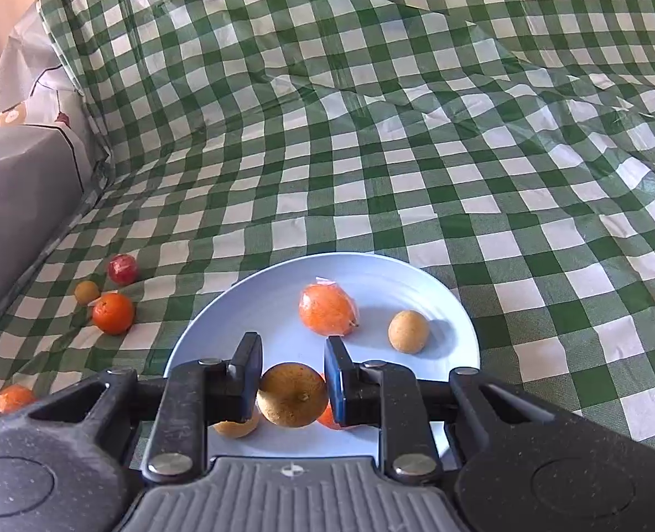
Which is the closer of the two, pixel 177,323 or pixel 309,168?
A: pixel 177,323 B: pixel 309,168
A
In terms of depth, which comes first from the camera: pixel 425,288 or pixel 263,106?
A: pixel 263,106 B: pixel 425,288
B
Pixel 22,264 — depth?
A: 193.5 cm B: 41.8 cm C: 416.3 cm D: 89.9 cm
B
